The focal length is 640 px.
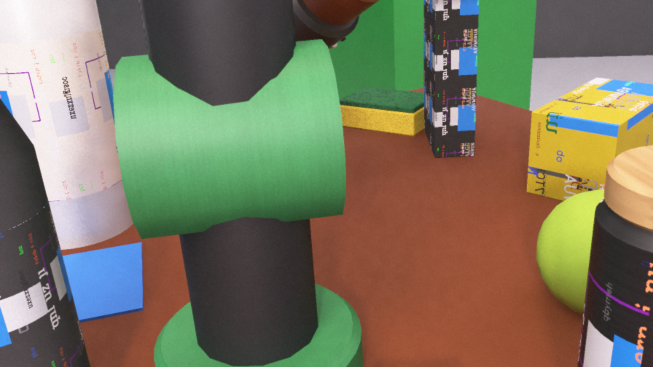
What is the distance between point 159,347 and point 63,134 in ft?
0.695

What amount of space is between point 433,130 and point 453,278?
0.223 metres

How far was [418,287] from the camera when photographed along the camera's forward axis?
15.88 inches

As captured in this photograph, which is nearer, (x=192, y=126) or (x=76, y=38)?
(x=192, y=126)

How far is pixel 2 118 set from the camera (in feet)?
0.821

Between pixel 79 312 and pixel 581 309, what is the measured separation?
11.67 inches

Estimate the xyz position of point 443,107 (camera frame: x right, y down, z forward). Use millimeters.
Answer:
(108, -70, 589)

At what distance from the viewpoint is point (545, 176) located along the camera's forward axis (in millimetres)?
508

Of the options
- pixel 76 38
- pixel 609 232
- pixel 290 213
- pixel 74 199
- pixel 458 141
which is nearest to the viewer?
pixel 609 232

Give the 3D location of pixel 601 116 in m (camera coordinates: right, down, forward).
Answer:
(0.205, -0.050, 0.477)

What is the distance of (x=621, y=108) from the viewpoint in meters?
0.490

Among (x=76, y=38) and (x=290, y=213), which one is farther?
(x=76, y=38)

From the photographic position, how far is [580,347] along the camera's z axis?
0.859 feet

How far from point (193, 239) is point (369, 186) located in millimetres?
301

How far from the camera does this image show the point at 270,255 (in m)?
0.270

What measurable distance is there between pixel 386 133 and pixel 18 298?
47.8 centimetres

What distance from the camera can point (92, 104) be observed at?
0.460 meters

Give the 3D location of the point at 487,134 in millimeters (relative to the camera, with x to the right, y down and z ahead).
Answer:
(168, -51, 663)

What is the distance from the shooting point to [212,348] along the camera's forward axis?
292mm

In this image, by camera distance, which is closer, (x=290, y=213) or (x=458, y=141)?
(x=290, y=213)

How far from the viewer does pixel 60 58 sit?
43.5 cm

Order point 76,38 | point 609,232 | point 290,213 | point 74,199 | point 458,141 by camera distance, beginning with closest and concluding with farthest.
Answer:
point 609,232, point 290,213, point 76,38, point 74,199, point 458,141

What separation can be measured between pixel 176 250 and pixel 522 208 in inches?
10.47
